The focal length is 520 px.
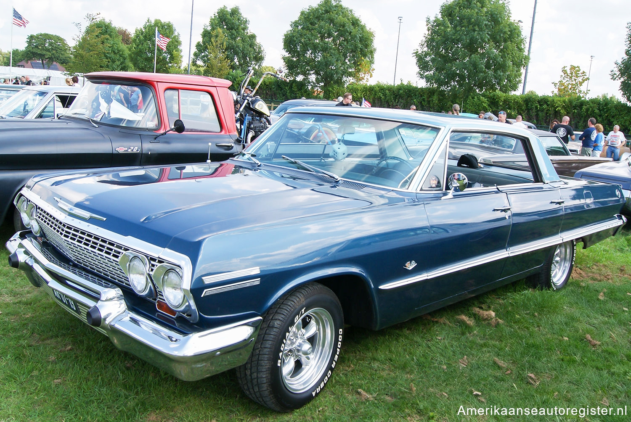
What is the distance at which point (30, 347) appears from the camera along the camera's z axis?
3.17m

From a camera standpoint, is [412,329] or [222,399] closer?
[222,399]

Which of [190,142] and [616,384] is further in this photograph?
[190,142]

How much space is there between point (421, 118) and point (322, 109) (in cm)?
83

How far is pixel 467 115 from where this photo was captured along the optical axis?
568cm

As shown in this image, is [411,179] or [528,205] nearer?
[411,179]

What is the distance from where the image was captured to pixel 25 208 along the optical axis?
3391 millimetres

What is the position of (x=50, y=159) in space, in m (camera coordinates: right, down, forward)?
(-2.55, -0.49, 5.00)

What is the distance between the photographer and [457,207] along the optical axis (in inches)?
135

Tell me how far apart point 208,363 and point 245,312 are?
0.88ft

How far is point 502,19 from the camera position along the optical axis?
31141 millimetres

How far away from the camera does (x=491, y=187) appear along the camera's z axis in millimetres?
3846

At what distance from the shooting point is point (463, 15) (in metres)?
31.4

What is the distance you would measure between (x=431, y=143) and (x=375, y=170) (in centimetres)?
42

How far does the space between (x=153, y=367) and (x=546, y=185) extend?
3374 millimetres

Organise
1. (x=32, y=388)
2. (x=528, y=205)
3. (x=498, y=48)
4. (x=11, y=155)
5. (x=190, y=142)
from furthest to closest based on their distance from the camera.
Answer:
(x=498, y=48) > (x=190, y=142) > (x=11, y=155) > (x=528, y=205) > (x=32, y=388)

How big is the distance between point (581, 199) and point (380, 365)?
2.63 metres

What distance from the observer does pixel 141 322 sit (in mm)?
2348

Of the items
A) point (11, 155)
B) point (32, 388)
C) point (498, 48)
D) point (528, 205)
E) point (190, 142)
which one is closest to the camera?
point (32, 388)

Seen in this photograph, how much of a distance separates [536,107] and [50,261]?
101 ft

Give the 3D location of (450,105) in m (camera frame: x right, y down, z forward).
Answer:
(8.81, -6.92, 34.00)

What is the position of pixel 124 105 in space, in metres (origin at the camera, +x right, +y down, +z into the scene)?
(-2.11, -1.16, 5.75)

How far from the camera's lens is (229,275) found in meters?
2.28
